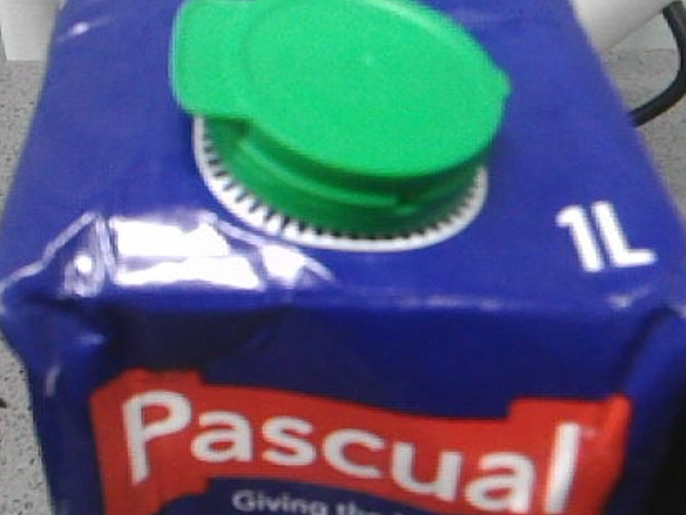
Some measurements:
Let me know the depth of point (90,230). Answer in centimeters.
7 centimeters

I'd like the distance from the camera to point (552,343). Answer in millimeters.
75 millimeters

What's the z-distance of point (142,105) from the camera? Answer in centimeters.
9 centimeters

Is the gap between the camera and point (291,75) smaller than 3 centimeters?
Nope

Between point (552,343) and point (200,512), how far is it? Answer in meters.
0.04 meters

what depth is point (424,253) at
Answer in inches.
3 inches

